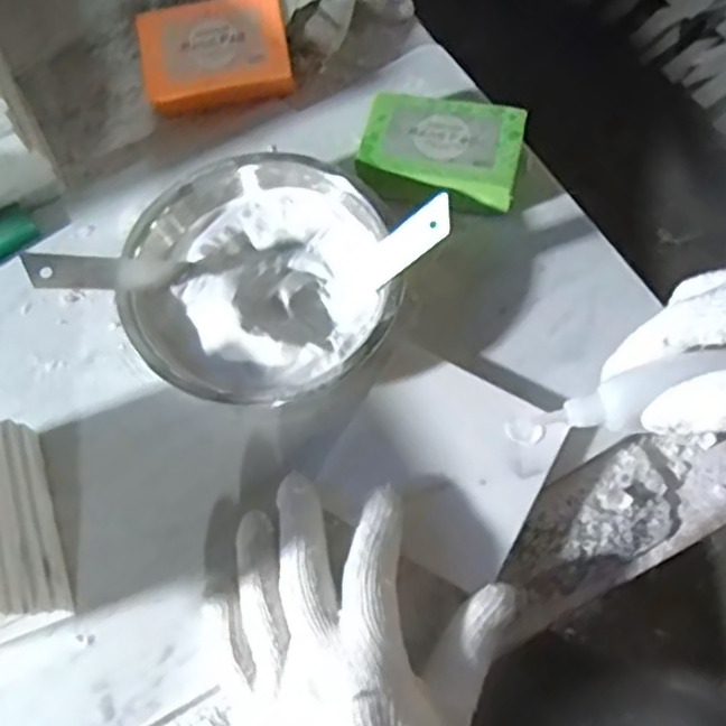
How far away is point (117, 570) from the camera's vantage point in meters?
0.37

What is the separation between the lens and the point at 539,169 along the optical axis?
1.483 feet

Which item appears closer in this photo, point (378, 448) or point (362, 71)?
point (378, 448)

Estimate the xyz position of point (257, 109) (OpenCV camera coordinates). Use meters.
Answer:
(-0.071, -0.169, 0.486)

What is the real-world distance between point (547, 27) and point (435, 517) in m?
1.43

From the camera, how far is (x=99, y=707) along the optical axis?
0.34 meters

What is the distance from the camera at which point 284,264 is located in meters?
0.41

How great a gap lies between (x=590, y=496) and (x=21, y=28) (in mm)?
503

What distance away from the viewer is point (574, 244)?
43.0 centimetres

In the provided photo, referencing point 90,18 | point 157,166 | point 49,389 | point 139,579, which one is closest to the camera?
point 139,579

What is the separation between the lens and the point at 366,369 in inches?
15.53

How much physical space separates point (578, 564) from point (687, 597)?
0.88m

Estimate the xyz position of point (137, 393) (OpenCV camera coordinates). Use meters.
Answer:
(-0.126, 0.017, 0.407)

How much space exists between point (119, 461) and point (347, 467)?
0.12 metres

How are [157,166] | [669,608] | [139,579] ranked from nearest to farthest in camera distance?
[139,579] < [157,166] < [669,608]

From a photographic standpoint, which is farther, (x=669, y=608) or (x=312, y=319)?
(x=669, y=608)

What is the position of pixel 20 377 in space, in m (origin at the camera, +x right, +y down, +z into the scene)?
(-0.194, 0.008, 0.412)

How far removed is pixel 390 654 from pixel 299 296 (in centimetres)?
18.9

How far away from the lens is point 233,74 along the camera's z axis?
464 mm

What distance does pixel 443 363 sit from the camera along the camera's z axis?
38.9 centimetres

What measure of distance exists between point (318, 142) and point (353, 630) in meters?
0.30

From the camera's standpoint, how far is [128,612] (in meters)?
0.36
